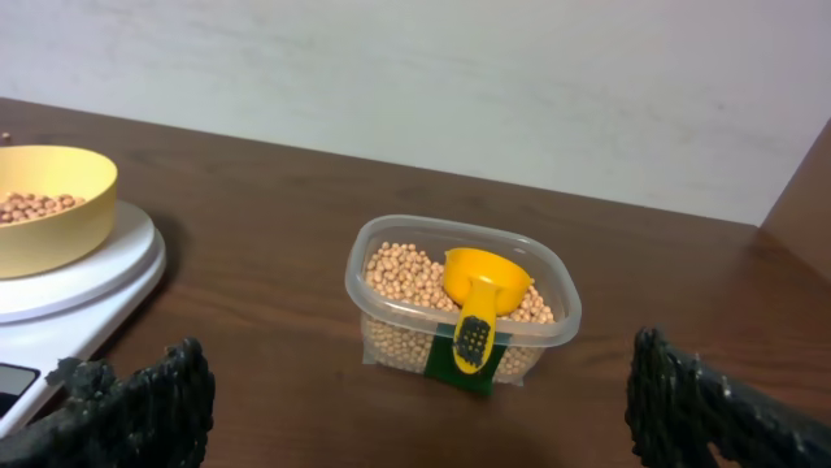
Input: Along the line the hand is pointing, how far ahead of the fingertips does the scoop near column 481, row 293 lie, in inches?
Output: About 6.8 inches.
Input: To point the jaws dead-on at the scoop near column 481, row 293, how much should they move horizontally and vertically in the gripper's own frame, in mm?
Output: Right: 46 millimeters / down: 86 millimeters.
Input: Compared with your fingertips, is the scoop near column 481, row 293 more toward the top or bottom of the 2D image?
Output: Top.
